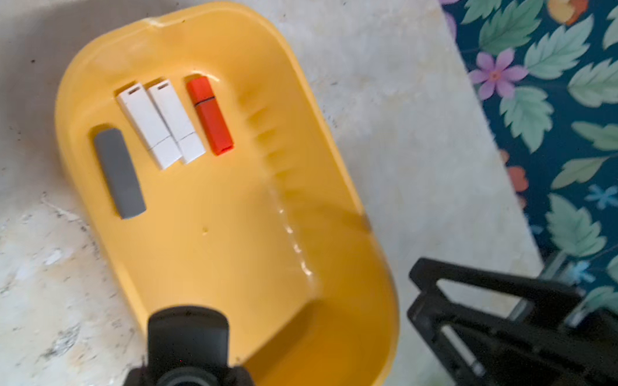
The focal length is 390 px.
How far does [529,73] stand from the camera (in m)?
0.565

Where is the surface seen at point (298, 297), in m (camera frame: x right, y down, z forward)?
(-0.012, 0.074, 0.316)

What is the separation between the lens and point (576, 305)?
244mm

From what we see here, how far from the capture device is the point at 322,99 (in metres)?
0.368

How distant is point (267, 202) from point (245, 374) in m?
0.228

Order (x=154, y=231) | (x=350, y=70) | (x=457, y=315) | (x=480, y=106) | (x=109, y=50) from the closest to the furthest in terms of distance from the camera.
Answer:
(x=109, y=50)
(x=457, y=315)
(x=154, y=231)
(x=350, y=70)
(x=480, y=106)

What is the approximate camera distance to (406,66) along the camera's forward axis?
0.466 m

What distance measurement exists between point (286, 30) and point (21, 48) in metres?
0.221

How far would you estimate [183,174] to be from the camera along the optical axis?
262 millimetres

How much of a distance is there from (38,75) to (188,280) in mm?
158

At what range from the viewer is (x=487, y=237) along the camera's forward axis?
0.514 meters

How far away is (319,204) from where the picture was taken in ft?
0.953

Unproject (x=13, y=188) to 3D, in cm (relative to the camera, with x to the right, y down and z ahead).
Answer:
(-16.8, -0.1, 19.0)

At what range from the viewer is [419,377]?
40.0cm

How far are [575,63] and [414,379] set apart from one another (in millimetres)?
387

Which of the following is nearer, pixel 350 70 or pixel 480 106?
pixel 350 70

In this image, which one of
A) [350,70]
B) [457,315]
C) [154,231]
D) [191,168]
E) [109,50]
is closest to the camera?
[109,50]

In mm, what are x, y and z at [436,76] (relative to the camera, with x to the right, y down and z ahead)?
(138, -128, 503)

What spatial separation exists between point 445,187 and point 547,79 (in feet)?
0.657

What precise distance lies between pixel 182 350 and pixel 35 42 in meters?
0.225

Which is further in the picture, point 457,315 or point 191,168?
point 191,168

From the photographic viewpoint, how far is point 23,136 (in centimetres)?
19.6
